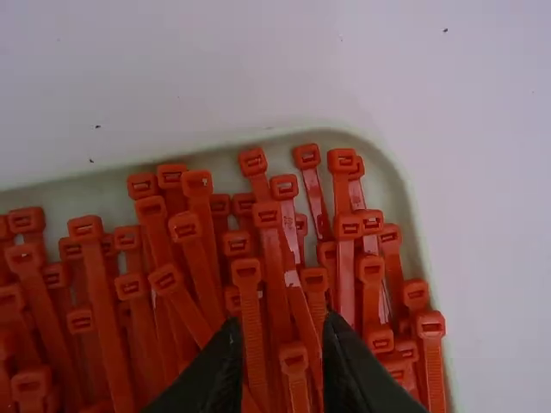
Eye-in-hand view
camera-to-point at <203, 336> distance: 109 mm
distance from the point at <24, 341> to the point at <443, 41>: 194 mm
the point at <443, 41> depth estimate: 144 mm
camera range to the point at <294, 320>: 116 mm
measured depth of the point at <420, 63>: 142 mm
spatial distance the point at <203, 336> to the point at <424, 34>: 149 mm
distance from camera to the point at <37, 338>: 109 mm
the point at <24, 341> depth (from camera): 107 mm
